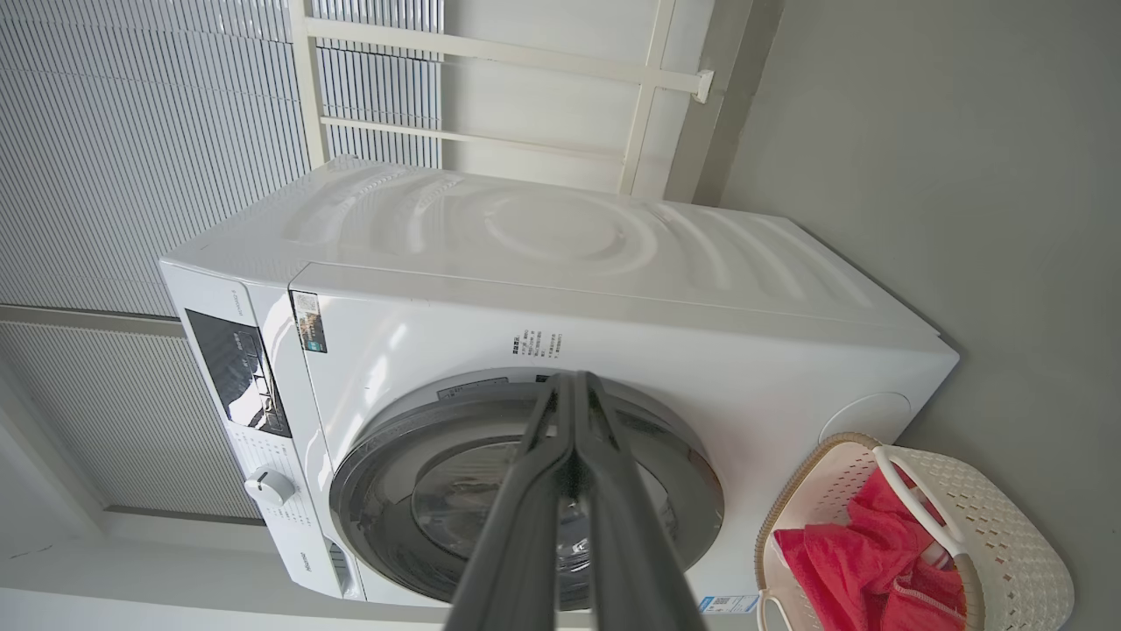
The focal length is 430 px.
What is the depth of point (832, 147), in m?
0.692
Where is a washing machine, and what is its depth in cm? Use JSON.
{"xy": [395, 294], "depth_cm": 40.5}
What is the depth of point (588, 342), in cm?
42.1
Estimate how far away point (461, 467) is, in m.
0.510
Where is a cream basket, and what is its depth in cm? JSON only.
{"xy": [1005, 559], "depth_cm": 32.1}
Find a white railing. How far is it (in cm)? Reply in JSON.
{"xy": [648, 75], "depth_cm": 104.2}
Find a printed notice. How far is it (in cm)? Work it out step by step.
Pixel: (539, 343)
Endpoints: (513, 341), (562, 345)
Apparent span = sqrt((562 - 513)^2 + (345 - 341)^2) = 49 px
Physical span: about 4.9 cm
Distance from the camera = focal length * physical span / apparent span = 430 * 4.9 / 49 = 43.0 cm
